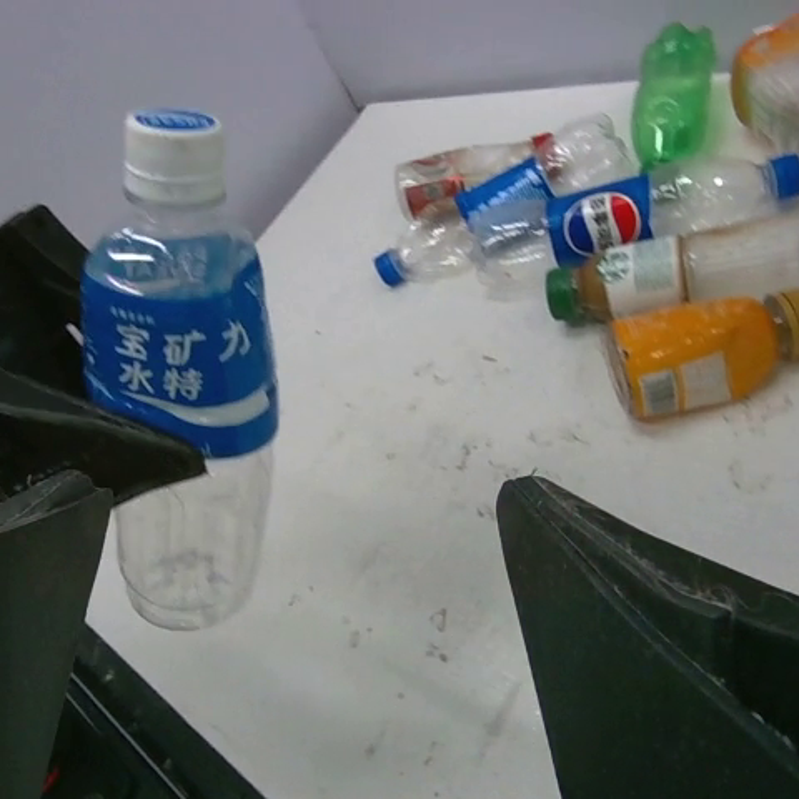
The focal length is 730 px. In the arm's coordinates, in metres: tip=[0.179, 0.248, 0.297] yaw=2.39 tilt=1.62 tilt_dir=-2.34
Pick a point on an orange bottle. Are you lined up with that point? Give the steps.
Orange bottle: at (699, 353)
Going straight down, the gripper lands: below the picture
Offset right in the picture ≈ 0.117 m
Offset up in the picture ≈ 0.220 m
Picture right, in the arm's axes = (cos(yaw), sin(yaw)) = (cos(2.39), sin(2.39)) = (-0.731, 0.683)
Picture up, in the arm's axes = (-sin(yaw), cos(yaw)) = (-0.683, -0.731)
Move = offset right * picture right + offset up * picture up = 0.117 * (-0.731, 0.683) + 0.220 * (-0.683, -0.731) = (-0.236, -0.081) m
Target = tip + move = (0.179, 0.248) + (-0.236, -0.081) = (-0.057, 0.167) m
Distance to move = sqrt((-0.236)^2 + (-0.081)^2) = 0.250 m
Lined up (within 0.02 m)? 0.250 >= 0.02, so no
